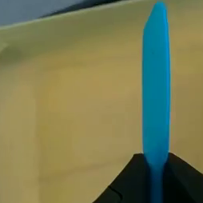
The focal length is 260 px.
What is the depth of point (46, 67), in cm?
23.6
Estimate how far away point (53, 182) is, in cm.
22.9
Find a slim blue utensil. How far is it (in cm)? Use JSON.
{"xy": [154, 91], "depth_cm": 10.0}
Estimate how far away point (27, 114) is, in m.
0.24
